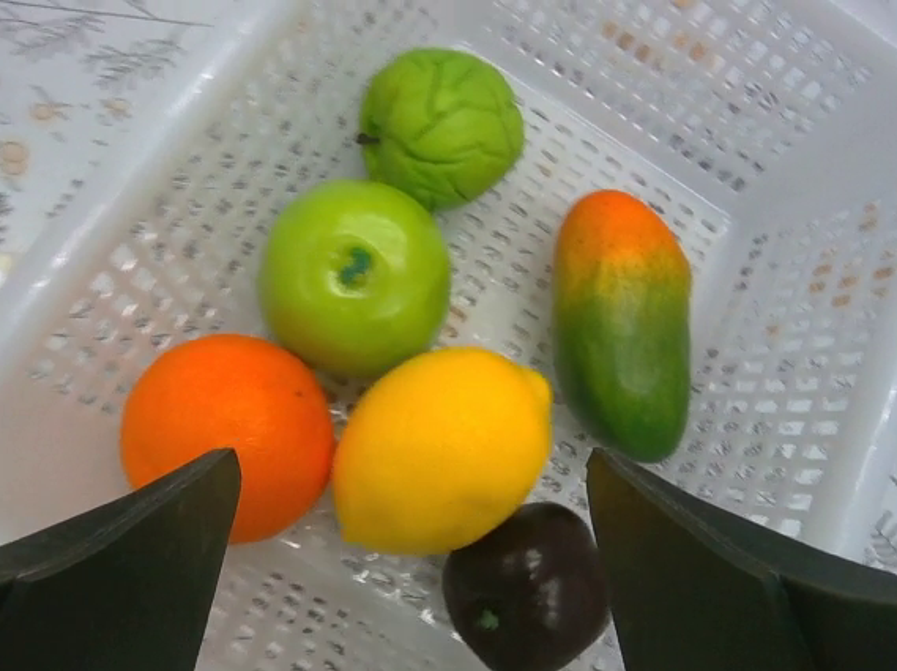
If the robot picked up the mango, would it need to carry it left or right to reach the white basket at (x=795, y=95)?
right
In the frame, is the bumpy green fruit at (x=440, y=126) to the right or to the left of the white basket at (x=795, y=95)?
left
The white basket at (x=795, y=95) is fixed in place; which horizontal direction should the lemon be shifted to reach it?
right
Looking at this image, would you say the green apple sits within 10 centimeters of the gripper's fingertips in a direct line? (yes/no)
yes
